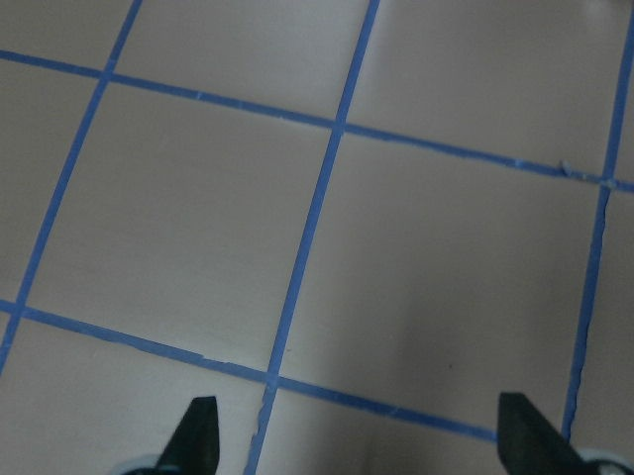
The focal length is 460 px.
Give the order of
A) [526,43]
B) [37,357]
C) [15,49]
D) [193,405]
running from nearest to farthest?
1. [193,405]
2. [37,357]
3. [526,43]
4. [15,49]

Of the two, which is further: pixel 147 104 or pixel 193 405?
pixel 147 104

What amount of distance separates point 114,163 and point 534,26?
16.65 inches

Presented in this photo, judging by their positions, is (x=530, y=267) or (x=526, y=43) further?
(x=526, y=43)

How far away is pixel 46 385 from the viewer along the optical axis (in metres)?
0.400

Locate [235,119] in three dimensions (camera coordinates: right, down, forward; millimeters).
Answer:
(-81, -115, 439)

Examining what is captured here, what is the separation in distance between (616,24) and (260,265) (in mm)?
408

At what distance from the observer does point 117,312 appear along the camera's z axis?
0.409 m

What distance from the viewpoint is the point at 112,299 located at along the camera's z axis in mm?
411

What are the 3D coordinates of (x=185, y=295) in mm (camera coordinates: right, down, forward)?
(-119, 50, 408)

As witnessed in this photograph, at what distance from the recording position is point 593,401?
0.370 m

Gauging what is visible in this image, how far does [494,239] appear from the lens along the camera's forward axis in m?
0.401

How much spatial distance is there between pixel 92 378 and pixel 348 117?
12.88 inches

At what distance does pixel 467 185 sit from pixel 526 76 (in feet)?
0.401

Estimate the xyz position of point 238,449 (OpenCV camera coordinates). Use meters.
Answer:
(-0.067, 0.174, 0.380)

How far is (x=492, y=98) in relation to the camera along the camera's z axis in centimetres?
42.7

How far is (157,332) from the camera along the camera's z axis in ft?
1.321

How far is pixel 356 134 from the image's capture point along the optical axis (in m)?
0.429

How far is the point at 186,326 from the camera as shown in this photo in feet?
1.320

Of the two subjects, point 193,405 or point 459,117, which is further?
point 459,117

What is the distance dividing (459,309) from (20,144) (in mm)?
441

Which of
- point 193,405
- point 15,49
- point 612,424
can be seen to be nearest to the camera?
point 193,405

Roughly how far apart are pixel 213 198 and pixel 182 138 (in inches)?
2.70
